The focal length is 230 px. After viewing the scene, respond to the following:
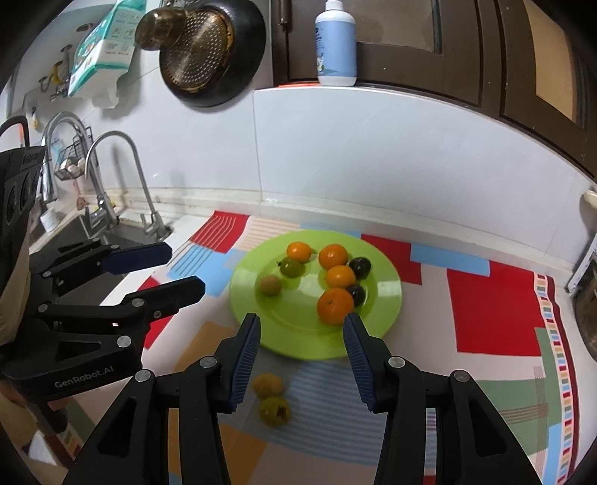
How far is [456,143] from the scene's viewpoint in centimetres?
24.2

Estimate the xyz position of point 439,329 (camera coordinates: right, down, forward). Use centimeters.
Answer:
(17.1, 9.1, 23.8)

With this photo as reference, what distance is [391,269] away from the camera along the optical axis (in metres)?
0.295

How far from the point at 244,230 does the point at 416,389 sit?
0.381 meters

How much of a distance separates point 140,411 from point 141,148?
0.604 m

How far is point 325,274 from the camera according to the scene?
0.314 m

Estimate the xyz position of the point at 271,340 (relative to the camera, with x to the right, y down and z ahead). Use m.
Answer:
(-0.031, 0.086, 0.225)

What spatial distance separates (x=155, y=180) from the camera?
47.4 centimetres

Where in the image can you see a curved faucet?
(114, 134)

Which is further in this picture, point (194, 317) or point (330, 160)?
point (330, 160)

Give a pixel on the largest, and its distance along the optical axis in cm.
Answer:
(335, 305), 23.3 cm

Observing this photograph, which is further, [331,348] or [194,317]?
[194,317]

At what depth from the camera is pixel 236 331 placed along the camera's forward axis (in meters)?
0.250

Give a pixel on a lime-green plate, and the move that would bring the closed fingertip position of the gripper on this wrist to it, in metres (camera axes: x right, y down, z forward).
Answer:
(299, 338), offset (-0.004, 0.050, 0.103)

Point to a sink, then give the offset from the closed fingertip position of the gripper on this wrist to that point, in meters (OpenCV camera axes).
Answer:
(112,239), offset (-0.509, -0.083, 0.332)

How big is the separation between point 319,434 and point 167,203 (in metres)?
0.557

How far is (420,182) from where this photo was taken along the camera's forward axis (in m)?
0.300

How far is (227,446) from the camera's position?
14.7 cm

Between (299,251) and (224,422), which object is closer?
(224,422)

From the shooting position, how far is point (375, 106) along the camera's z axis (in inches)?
10.02

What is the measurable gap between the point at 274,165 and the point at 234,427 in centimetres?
37.1
